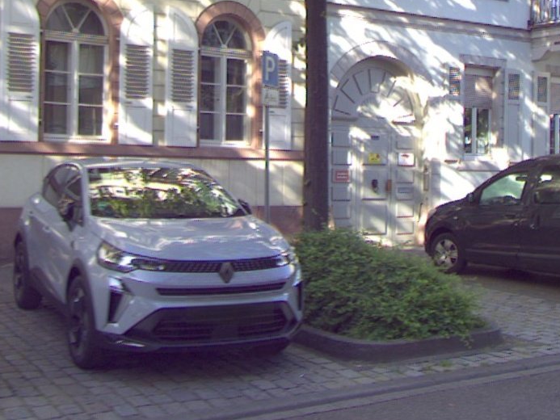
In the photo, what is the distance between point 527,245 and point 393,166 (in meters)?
5.28

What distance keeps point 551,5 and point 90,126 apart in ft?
36.5

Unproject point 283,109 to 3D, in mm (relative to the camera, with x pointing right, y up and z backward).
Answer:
(49, 1713, -14004)

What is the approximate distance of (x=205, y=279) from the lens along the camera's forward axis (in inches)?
226

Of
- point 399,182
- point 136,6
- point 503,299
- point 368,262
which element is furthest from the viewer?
point 399,182

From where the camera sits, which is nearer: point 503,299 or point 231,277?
point 231,277

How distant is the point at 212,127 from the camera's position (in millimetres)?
13735

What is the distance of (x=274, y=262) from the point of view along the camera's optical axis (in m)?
6.11

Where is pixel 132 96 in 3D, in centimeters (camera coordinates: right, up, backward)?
(-234, 173, -1241)

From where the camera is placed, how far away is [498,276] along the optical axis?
11.2 meters

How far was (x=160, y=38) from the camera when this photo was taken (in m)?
12.6

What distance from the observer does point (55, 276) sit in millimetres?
6839

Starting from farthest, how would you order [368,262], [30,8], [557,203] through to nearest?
[30,8]
[557,203]
[368,262]

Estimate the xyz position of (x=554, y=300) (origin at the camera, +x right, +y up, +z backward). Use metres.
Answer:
(3.14, -0.99, -9.41)

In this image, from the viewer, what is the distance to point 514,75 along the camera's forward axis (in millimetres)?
17216

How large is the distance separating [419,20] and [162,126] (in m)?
5.98

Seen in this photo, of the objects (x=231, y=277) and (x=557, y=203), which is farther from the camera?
(x=557, y=203)

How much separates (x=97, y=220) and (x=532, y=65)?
1369 cm

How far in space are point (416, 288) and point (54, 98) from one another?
24.5 feet

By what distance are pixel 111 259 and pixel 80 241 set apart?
1.33 ft

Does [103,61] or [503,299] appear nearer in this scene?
[503,299]

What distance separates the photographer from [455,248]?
39.6 ft

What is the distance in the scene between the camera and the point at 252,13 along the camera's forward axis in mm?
13603
